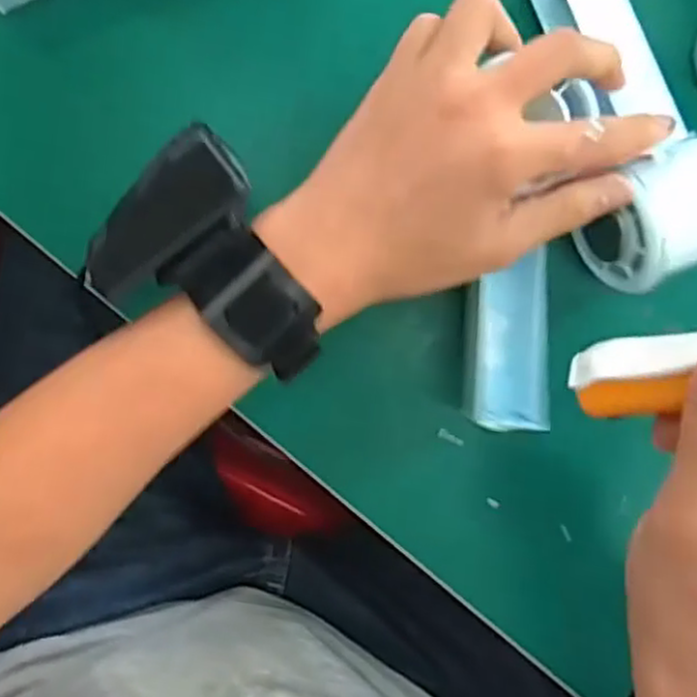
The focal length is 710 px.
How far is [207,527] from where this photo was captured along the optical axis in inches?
17.54

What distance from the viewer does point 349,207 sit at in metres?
0.260

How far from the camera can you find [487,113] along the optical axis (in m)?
0.250

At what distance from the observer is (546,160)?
0.834 ft

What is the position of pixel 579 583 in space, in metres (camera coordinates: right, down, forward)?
(0.103, 0.104, 0.356)

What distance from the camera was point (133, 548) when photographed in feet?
1.383

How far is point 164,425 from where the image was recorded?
26.9 centimetres

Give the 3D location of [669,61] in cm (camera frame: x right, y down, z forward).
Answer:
(15.2, -14.1, 34.6)

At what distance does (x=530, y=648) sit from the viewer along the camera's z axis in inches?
14.30

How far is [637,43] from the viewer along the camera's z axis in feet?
1.007

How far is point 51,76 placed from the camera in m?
0.326

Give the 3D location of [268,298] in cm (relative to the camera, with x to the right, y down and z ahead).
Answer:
(-3.0, -2.0, 25.3)

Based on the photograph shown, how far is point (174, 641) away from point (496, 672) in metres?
0.204

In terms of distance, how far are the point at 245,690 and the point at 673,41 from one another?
1.220 feet
